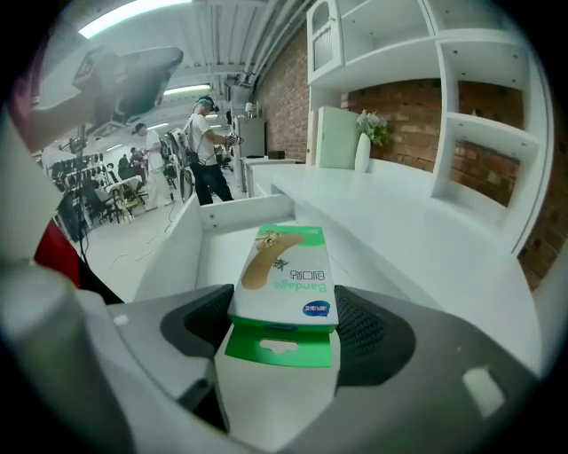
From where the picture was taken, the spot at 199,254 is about 0.275 metres away.
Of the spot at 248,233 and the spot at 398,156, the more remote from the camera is the spot at 398,156.
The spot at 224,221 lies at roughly 0.370 metres from the camera.
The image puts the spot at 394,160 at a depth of 0.554 metres.
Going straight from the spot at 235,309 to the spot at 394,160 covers 0.874 metres.
